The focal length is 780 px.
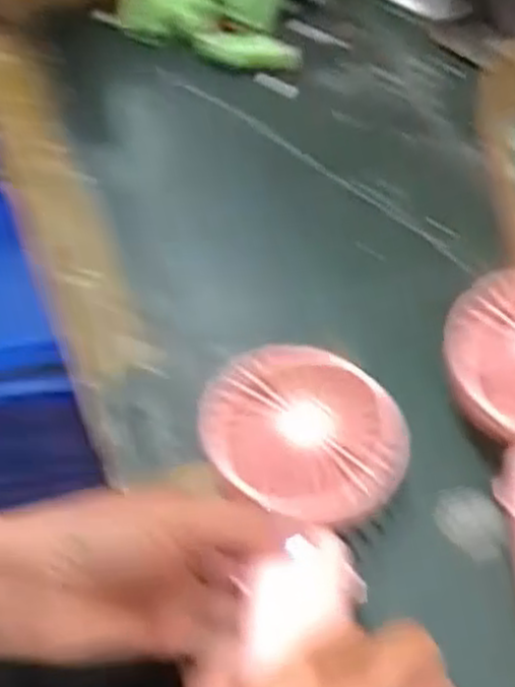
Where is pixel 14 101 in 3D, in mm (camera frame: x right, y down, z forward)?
(-151, -149, 584)

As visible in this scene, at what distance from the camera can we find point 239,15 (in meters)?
0.578

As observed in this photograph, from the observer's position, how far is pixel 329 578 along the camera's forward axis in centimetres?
34.1

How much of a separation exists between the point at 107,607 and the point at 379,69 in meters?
0.399

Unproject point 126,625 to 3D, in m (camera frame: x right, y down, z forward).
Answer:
(-0.054, 0.119, 0.327)

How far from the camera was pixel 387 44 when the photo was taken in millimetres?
577

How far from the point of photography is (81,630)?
319 mm

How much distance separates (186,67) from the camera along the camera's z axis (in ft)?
1.908

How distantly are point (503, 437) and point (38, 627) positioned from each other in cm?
22.6

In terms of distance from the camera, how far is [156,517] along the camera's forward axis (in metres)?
0.324

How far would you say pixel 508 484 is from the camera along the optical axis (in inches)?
14.44

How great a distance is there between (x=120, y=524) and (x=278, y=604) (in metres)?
0.078

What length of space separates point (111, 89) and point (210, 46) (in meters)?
0.073

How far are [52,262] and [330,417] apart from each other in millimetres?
207

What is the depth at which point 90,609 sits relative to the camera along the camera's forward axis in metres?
0.318

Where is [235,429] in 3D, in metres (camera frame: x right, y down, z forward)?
(-0.009, 0.041, 0.369)

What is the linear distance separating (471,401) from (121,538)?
0.587 ft

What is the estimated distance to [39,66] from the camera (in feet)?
2.003
